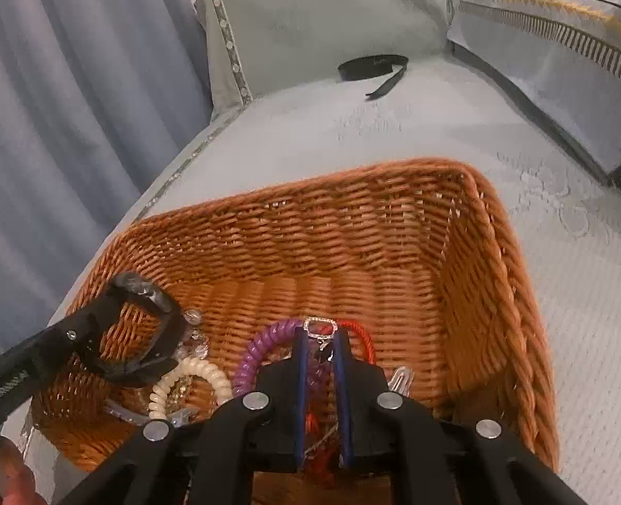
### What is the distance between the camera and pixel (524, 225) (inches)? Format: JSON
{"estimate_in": 8.0}

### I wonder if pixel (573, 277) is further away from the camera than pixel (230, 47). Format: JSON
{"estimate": false}

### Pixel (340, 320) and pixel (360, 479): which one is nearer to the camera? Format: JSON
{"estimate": "pixel (360, 479)"}

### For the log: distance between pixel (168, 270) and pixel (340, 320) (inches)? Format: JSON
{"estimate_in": 6.5}

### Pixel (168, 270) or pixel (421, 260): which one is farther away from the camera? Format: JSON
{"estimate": "pixel (168, 270)"}

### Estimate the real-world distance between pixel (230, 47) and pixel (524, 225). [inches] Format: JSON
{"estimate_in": 38.0}

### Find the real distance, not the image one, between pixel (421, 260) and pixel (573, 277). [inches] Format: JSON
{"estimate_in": 4.3}

